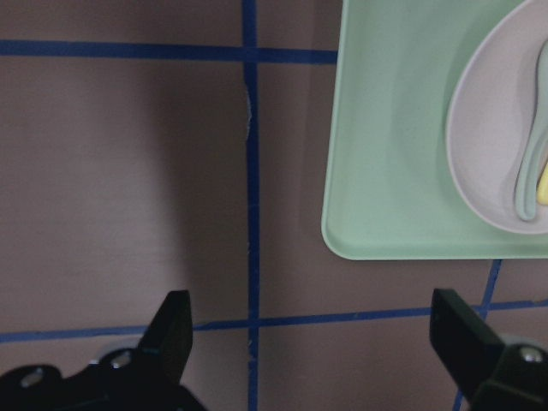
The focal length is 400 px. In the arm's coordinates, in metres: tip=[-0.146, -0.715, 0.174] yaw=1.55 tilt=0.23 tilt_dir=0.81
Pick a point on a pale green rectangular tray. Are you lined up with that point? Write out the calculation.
Pale green rectangular tray: at (395, 205)
Spot straight below the gripper: (262, 176)
Offset right in the picture ≈ 0.116 m
Offset up in the picture ≈ -0.035 m
Picture right, in the arm's axes = (cos(yaw), sin(yaw)) = (cos(1.55), sin(1.55)) = (0.021, 1.000)
Picture up, in the arm's axes = (-sin(yaw), cos(yaw)) = (-1.000, 0.021)
Move = offset right × picture right + offset up × picture up = 0.116 × (0.021, 1.000) + (-0.035) × (-1.000, 0.021) = (0.037, 0.115) m
Goal = tip + move = (-0.146, -0.715) + (0.037, 0.115) = (-0.109, -0.600) m
Distance to move = √(0.037² + 0.115²) = 0.121 m
Lined up (within 0.02 m)? 0.121 ≥ 0.02, so no
